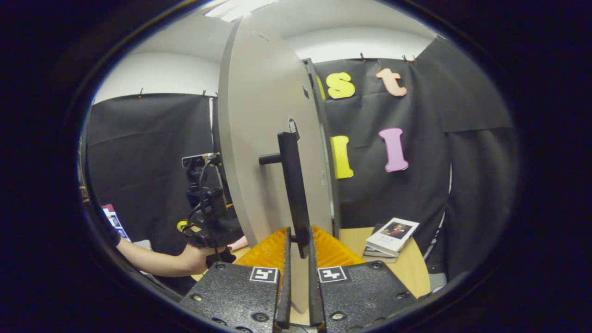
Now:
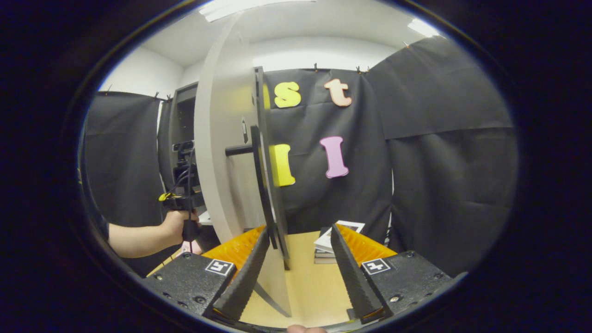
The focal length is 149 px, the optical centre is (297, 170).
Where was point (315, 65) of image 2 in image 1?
[361, 55]
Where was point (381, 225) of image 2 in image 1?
[433, 225]
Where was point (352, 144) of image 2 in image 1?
[412, 136]
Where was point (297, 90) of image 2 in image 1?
[349, 81]
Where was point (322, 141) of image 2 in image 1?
[381, 133]
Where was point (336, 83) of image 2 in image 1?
[387, 73]
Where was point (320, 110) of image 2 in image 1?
[376, 100]
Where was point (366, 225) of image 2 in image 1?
[420, 224]
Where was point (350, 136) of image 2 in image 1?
[410, 128]
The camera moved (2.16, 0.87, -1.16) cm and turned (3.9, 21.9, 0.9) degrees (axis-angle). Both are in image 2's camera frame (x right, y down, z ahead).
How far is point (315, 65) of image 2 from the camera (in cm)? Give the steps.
Same point in image 1: (361, 55)
Lens distortion: too large to triangulate
Depth by eye ~ 97.0 cm
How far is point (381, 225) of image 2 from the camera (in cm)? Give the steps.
Same point in image 1: (433, 225)
Lens distortion: too large to triangulate
Depth by eye ~ 101.6 cm
